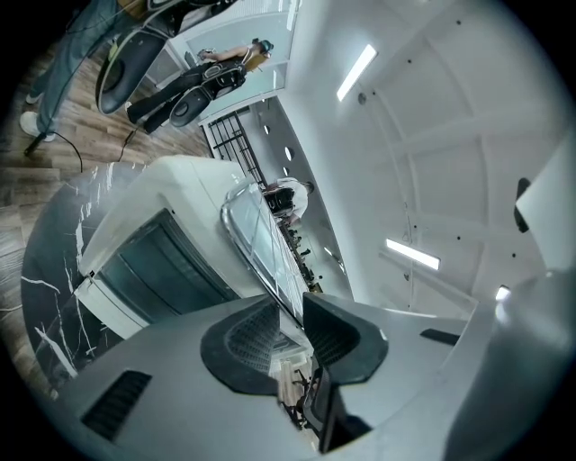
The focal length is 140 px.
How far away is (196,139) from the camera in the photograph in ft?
6.993

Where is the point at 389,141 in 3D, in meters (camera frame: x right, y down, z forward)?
(2.020, -1.789, 2.155)

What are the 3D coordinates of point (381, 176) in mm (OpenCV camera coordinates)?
(2119, -1216, 2749)

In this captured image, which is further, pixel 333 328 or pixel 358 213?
pixel 358 213

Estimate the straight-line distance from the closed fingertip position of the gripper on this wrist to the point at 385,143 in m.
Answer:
3.452

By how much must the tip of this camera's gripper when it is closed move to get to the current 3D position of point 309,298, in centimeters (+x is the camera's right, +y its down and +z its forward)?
(0.5, -0.2, -1.7)

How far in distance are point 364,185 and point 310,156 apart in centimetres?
159.7

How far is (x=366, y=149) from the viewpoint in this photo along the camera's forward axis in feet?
8.906

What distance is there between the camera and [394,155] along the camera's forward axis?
221.0 centimetres

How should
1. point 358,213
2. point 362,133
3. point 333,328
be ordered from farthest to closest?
point 358,213 > point 362,133 > point 333,328

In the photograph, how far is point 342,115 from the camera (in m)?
2.655

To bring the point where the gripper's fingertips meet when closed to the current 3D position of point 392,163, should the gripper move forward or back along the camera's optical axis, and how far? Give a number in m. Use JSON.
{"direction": "forward", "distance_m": 2.228}

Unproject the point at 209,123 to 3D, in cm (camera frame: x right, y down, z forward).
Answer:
(-206.5, -264.6, 261.4)

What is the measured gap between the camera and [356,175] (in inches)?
128.12

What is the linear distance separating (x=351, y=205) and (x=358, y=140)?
1666 mm

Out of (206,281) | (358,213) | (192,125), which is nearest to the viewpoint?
(206,281)

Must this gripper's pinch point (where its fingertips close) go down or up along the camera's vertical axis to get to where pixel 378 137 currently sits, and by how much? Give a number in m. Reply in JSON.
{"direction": "up", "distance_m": 2.029}

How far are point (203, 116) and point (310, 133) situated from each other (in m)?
2.675

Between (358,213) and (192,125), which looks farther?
(358,213)

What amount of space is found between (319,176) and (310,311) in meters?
3.522

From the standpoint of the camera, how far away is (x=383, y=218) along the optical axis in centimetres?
319.5

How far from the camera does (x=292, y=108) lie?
2.807m

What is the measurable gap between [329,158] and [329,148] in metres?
0.264

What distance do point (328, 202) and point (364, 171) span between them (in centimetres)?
123.9

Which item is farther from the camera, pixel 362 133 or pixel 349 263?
pixel 349 263

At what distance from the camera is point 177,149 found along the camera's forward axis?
1455 millimetres

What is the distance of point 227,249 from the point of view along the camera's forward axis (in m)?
0.102
